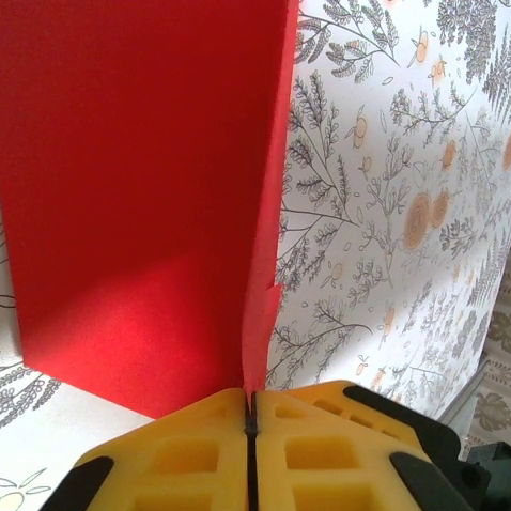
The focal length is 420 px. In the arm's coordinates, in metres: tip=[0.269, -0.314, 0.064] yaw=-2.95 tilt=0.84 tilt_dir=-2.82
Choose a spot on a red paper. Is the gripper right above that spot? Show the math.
Red paper: at (134, 111)
Where the gripper would land: (182, 368)
Error right in the image: about -0.003 m
Error up in the image: about 0.064 m
Image right, in the arm's axes = (cos(yaw), sin(yaw)) = (cos(-2.95), sin(-2.95)) = (-0.982, -0.190)
Image up, in the arm's axes = (-sin(yaw), cos(yaw)) = (0.190, -0.982)
Move = error right * image right + error up * image up = -0.003 * (-0.982, -0.190) + 0.064 * (0.190, -0.982) = (0.015, -0.062) m
Target = tip + move = (0.269, -0.314) + (0.015, -0.062) = (0.284, -0.376) m
Distance to move = sqrt(0.015^2 + (-0.062)^2) = 0.064 m
Lined up (within 0.02 m)? 0.064 >= 0.02, so no
